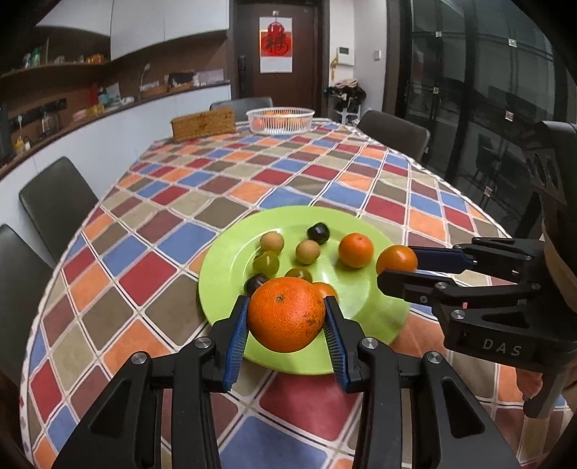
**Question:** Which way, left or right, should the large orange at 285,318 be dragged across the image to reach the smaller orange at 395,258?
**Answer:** right

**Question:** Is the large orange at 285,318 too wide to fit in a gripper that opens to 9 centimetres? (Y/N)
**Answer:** N

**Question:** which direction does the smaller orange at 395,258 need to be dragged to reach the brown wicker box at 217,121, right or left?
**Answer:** left

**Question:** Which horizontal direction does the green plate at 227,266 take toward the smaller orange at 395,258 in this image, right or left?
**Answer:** right

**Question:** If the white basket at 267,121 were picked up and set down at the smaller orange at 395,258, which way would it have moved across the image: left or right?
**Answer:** right

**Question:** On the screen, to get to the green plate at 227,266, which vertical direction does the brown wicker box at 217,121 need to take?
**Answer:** down

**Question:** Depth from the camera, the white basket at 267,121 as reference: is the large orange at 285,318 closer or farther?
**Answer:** closer

